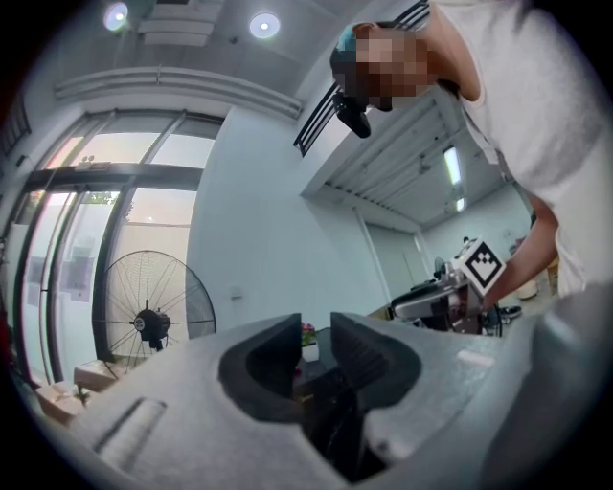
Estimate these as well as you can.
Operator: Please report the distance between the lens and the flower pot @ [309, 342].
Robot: Approximately 0.51 m.
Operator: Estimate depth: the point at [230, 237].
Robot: Approximately 1.11 m.
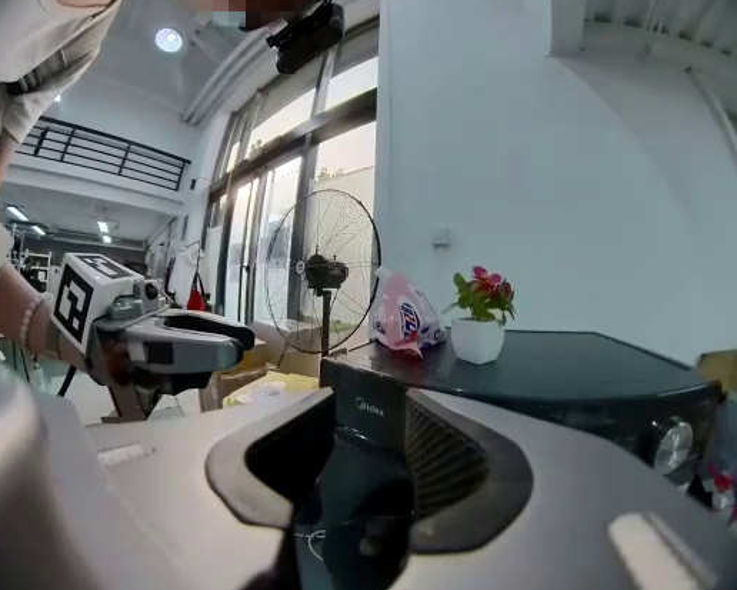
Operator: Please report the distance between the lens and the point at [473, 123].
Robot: Approximately 0.84 m.
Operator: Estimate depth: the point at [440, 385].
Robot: Approximately 0.24 m.
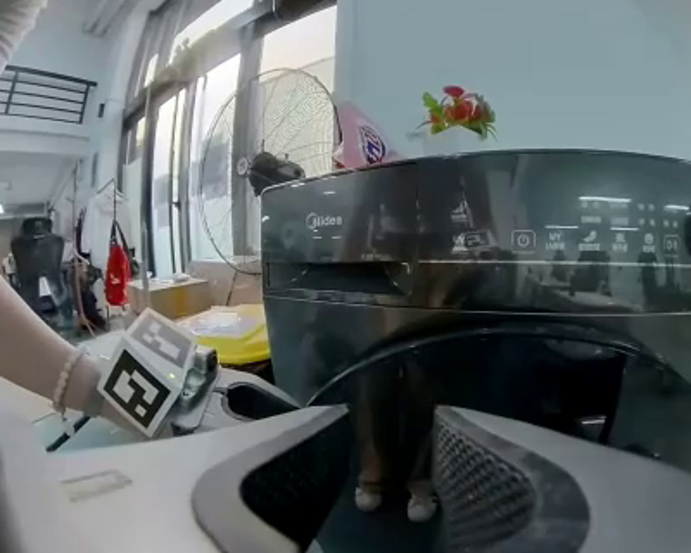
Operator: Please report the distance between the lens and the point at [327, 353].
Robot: Approximately 0.28 m.
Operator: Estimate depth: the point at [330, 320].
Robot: Approximately 0.28 m.
